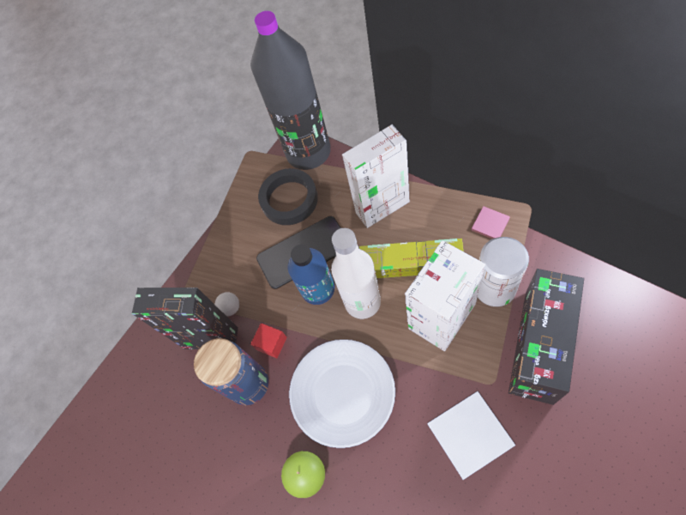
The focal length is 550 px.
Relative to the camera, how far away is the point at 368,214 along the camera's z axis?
3.004ft

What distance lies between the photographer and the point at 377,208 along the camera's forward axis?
917 mm

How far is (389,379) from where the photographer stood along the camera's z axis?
81.7 cm

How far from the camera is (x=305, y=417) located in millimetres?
817

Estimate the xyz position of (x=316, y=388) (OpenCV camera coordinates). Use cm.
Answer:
(-4.1, 20.3, 84.5)

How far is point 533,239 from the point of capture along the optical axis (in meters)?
0.90

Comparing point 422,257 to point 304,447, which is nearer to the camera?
point 304,447

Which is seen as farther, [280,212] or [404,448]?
[280,212]

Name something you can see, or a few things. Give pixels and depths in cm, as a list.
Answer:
- block (268, 340): 85.5 cm
- can (502, 270): 75.9 cm
- bottle (354, 275): 74.5 cm
- box (443, 294): 71.7 cm

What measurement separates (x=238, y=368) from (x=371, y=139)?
15.00 inches

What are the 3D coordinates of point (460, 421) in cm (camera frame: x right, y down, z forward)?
(17.2, 24.0, 79.6)

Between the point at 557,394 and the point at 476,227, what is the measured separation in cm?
30.5

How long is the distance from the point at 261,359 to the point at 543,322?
0.43 metres

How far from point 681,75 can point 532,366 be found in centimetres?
53.1

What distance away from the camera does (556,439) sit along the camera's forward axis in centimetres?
77.3

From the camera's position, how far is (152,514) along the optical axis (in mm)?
805

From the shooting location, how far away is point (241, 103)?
7.698ft

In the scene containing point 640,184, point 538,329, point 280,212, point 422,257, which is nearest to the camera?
point 538,329
